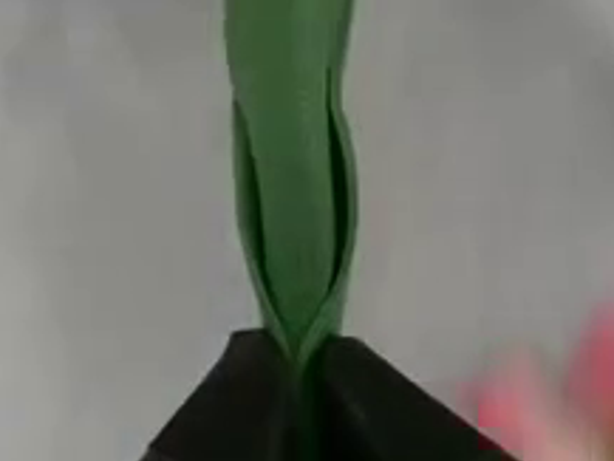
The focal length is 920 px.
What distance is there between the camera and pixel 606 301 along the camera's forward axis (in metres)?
0.269

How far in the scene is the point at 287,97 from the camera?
10.0 centimetres

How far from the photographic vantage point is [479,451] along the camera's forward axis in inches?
2.99

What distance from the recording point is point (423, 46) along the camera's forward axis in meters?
0.302

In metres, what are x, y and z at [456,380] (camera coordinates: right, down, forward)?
(0.039, 0.039, 0.246)

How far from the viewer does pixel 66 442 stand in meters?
0.213

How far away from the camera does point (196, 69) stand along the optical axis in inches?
11.21

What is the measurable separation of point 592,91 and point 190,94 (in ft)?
0.428

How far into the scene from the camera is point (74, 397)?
0.220m

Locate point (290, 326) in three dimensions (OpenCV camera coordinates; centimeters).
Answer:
(-0.2, 1.1, 10.3)

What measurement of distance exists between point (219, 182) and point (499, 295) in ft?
0.279

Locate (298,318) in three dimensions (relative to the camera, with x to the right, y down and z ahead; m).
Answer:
(-0.001, 0.010, 0.102)

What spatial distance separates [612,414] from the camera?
248mm

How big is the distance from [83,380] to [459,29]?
172 millimetres

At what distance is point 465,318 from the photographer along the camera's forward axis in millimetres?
256
